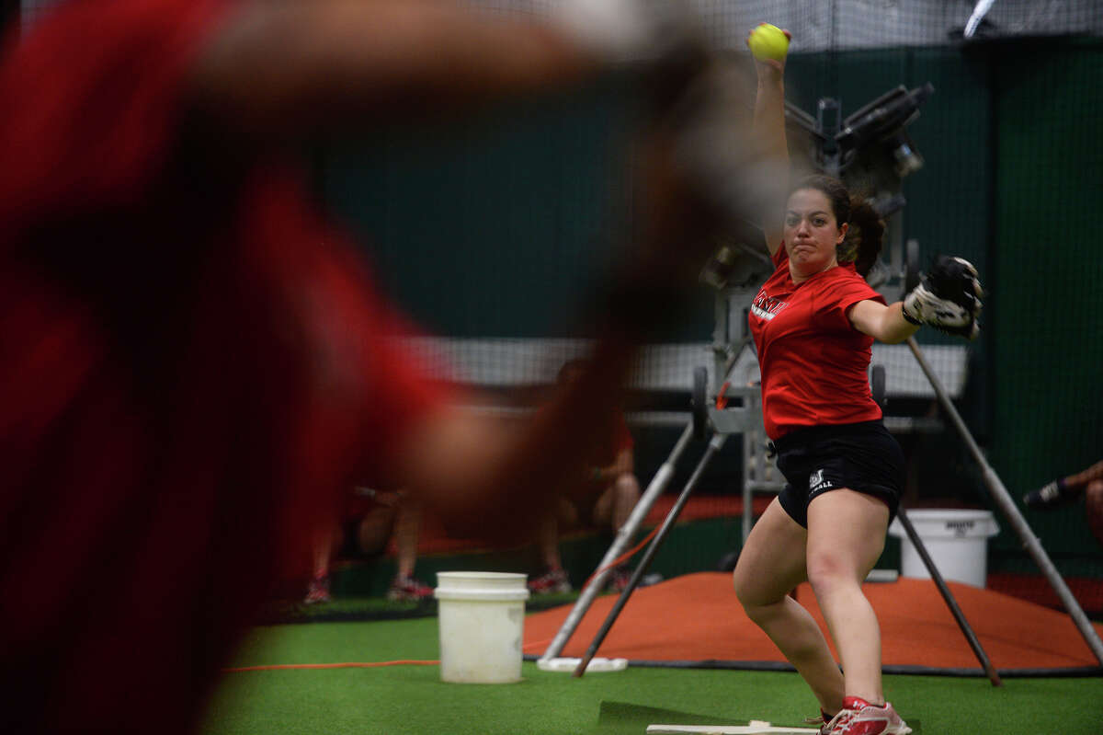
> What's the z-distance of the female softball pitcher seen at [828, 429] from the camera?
4.94 meters
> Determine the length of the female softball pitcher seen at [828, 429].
1.62 meters
